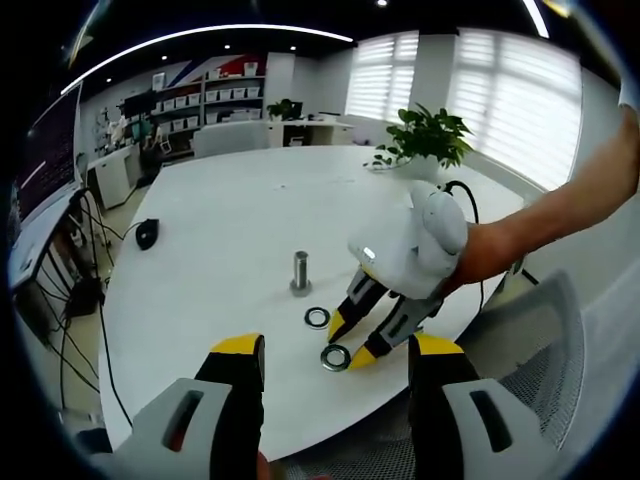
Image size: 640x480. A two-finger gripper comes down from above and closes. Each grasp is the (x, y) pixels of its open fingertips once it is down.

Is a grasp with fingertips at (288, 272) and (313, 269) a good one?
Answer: Yes

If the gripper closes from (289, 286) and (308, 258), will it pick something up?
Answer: Yes

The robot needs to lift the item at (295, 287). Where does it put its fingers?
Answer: [[283, 264], [319, 281]]

